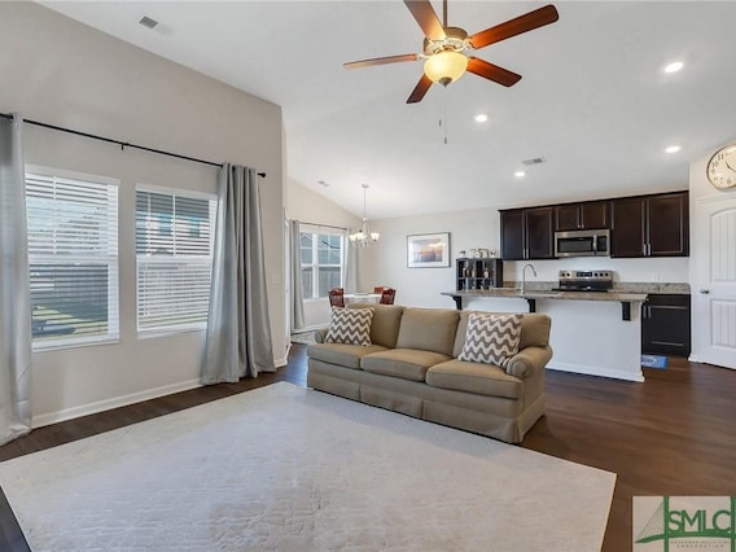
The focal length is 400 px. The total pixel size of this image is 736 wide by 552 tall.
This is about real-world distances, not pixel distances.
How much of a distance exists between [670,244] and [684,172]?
1044mm

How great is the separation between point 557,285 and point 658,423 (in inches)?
170

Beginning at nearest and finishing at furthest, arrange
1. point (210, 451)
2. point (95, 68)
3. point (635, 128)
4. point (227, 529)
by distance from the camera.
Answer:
1. point (227, 529)
2. point (210, 451)
3. point (95, 68)
4. point (635, 128)

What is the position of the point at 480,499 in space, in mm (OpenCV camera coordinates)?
(623, 1250, 2266)

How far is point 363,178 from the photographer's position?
750 cm

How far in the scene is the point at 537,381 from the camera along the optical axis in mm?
3421

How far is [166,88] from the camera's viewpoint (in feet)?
13.2

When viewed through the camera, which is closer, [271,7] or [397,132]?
[271,7]

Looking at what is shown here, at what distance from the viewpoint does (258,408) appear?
3654 mm

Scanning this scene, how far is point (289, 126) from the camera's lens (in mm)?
5783

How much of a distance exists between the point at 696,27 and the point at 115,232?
549cm

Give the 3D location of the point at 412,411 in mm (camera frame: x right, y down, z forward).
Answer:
(379, 1166, 3463)

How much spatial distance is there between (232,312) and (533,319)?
315cm

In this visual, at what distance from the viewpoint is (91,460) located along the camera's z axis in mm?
2633

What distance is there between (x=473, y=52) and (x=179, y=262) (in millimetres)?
3777

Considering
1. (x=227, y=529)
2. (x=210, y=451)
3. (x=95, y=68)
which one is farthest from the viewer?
(x=95, y=68)

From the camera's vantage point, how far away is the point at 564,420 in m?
3.47

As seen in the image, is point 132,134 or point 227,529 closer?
point 227,529

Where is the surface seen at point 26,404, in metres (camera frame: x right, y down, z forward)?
(-2.72, 1.02, 3.06)

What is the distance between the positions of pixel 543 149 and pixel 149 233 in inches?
207

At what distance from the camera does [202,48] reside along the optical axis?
382 cm

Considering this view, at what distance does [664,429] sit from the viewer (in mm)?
3286

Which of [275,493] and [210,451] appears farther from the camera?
[210,451]
